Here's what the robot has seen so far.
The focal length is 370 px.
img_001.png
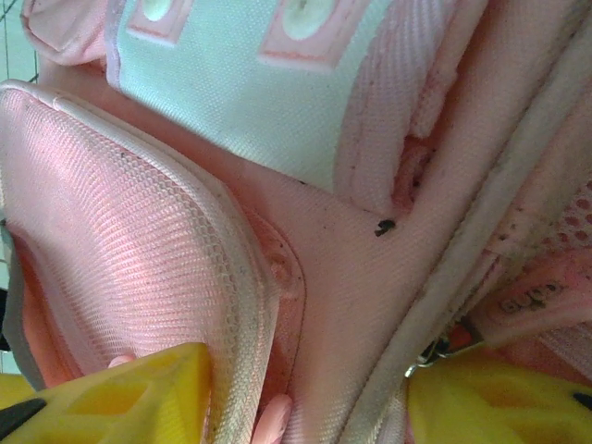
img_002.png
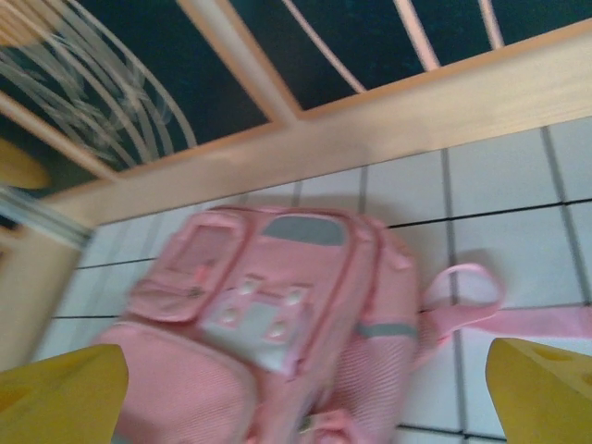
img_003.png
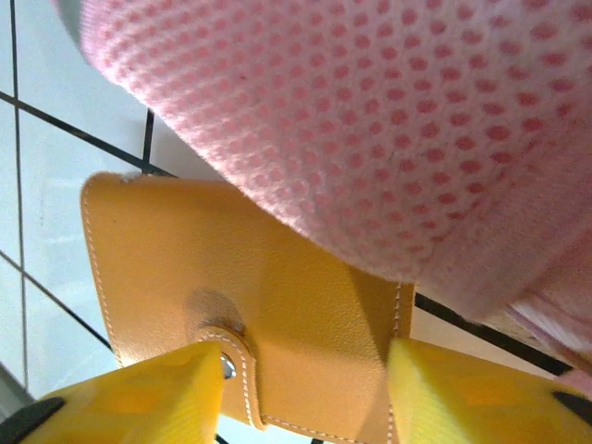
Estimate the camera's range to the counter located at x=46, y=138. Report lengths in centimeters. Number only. 17.6
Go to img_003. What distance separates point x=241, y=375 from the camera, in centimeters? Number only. 10.9
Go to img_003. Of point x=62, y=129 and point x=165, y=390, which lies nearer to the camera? point x=165, y=390
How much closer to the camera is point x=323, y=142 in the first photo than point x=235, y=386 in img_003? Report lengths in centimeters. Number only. 4.0
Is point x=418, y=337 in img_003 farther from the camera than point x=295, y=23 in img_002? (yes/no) No.
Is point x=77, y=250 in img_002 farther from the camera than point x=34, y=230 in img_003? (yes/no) Yes.
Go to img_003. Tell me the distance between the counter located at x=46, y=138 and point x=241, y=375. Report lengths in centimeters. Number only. 15.2
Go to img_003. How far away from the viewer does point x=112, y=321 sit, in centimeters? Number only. 12.7
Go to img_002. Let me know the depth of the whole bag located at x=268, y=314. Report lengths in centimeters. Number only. 34.5
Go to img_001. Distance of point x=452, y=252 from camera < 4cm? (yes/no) No.
